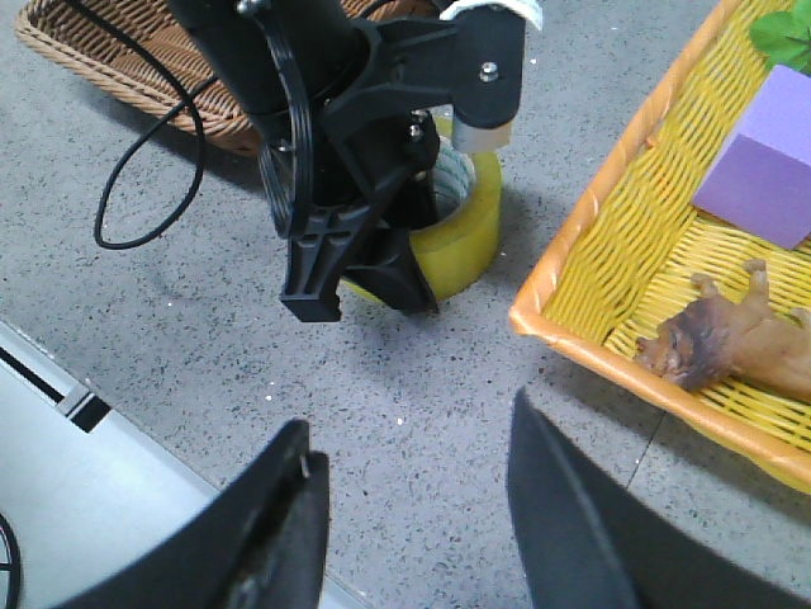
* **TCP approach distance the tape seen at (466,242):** 22.4 cm
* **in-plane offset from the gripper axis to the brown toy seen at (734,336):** 14.8 cm right; 5.0 cm down
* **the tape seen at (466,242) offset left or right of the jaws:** 3.0 cm right
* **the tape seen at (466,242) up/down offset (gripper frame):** 2.3 cm down
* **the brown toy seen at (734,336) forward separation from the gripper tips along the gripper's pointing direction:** 16.5 cm
